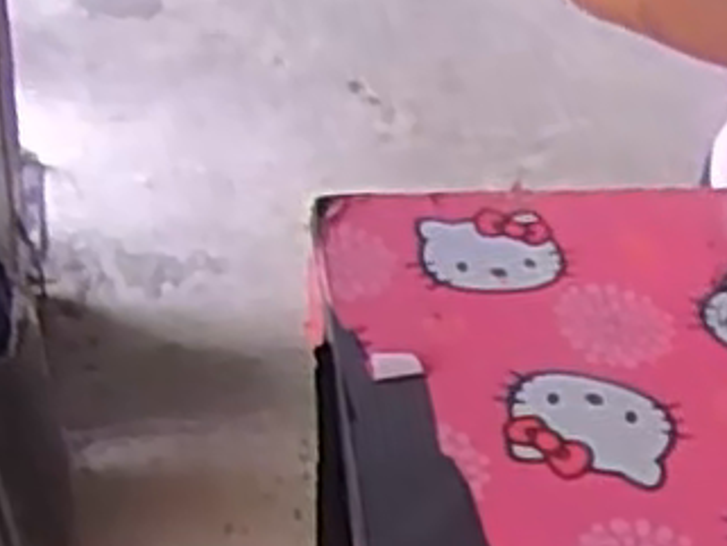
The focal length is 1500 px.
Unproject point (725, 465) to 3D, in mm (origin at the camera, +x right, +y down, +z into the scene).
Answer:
(177, 94, 727)

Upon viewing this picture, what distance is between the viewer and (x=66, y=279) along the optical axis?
2310 millimetres

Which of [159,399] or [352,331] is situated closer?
[352,331]

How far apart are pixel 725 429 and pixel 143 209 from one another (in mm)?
1815

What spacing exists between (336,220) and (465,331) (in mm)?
117

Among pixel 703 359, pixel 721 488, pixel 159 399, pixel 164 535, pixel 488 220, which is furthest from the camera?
pixel 159 399

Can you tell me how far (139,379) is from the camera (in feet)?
7.12

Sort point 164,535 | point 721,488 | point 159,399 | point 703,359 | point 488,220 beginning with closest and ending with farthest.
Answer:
point 721,488 → point 703,359 → point 488,220 → point 164,535 → point 159,399

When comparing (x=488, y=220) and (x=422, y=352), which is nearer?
(x=422, y=352)

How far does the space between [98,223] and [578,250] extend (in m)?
1.73

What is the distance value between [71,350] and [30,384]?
478mm

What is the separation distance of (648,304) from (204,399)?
1.38 m

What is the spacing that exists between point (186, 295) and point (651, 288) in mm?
1555

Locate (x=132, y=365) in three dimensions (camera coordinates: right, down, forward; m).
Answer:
(-0.335, 0.134, 2.192)

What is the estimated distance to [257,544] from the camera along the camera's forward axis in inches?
72.92

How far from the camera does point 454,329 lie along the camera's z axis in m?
0.80

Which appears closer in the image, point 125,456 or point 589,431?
point 589,431

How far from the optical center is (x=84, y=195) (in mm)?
2519

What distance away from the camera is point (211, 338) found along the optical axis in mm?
2195

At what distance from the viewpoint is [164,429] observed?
2044 mm

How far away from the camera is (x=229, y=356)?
215.3 centimetres

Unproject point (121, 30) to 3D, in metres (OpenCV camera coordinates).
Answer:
(-0.459, -0.459, 2.844)

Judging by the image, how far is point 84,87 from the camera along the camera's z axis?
2.65 metres
